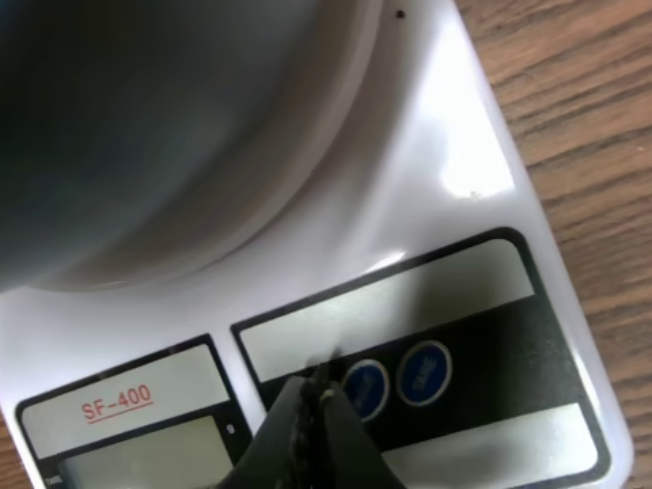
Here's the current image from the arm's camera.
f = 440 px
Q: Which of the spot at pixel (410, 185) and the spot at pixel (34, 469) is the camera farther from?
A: It's the spot at pixel (34, 469).
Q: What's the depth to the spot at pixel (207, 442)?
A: The depth is 11.0 cm.
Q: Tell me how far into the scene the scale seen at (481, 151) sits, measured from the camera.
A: Maybe 9.1 cm.
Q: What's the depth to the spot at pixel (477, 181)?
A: 9.1 cm, roughly.
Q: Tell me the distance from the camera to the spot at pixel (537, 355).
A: 9.1 cm, roughly.
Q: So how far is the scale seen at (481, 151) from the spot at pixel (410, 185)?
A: They're about 1.6 cm apart.
